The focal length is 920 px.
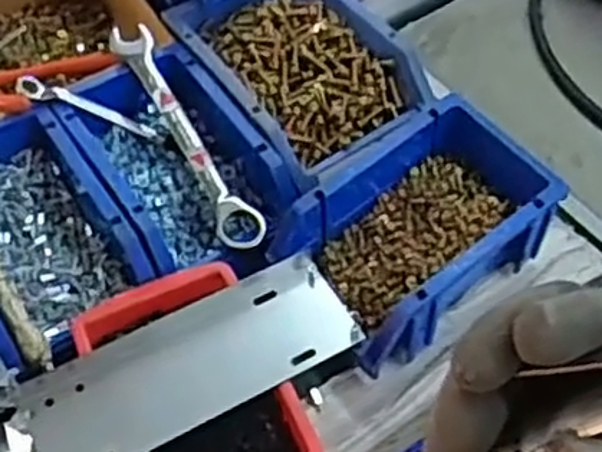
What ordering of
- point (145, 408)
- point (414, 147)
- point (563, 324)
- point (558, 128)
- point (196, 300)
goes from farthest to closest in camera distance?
point (558, 128) → point (414, 147) → point (196, 300) → point (145, 408) → point (563, 324)

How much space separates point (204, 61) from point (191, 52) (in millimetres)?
13

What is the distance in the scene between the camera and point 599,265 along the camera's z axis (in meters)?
0.595

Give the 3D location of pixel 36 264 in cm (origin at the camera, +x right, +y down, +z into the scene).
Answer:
(-16.5, 2.4, 58.1)

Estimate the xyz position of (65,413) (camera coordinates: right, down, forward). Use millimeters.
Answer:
(-125, 100, 495)

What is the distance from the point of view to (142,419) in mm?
488

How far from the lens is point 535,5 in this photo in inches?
31.11

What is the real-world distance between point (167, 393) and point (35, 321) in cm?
11.1

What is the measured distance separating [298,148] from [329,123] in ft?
0.096

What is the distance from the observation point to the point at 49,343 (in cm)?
53.2

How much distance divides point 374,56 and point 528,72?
6.61 inches

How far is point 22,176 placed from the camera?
24.27 inches

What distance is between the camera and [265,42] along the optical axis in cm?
64.8

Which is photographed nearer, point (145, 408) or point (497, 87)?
point (145, 408)

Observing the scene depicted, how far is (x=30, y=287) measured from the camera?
571mm

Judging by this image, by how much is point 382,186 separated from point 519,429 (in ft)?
1.090

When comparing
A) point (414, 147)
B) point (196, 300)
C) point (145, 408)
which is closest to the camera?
point (145, 408)

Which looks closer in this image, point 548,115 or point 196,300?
point 196,300

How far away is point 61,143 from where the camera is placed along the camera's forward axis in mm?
594

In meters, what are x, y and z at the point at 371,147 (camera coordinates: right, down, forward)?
(0.046, -0.051, 0.602)

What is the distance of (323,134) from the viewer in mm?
617

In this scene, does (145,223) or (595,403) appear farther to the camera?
(145,223)

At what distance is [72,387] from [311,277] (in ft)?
0.480
